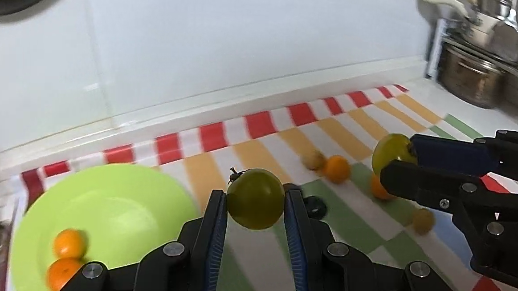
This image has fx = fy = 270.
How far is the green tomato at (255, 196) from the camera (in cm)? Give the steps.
Physical span: about 2.9 cm
Endpoints: (255, 168), (255, 229)
Span in pixels = 229 - 168 = 61 px
Distance = focal length * physical span / span in pixels = 270 * 2.9 / 61 = 12.8 cm
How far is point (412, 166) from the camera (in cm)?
11.8
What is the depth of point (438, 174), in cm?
10.4
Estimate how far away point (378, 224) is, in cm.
25.7
